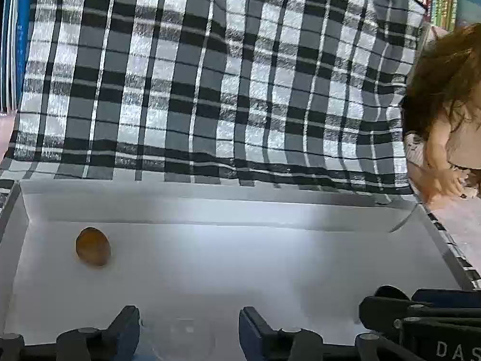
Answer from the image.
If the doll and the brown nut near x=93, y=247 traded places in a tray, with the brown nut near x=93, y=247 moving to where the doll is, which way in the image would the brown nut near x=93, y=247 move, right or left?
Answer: right
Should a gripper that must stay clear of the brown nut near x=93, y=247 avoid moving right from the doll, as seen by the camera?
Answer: no
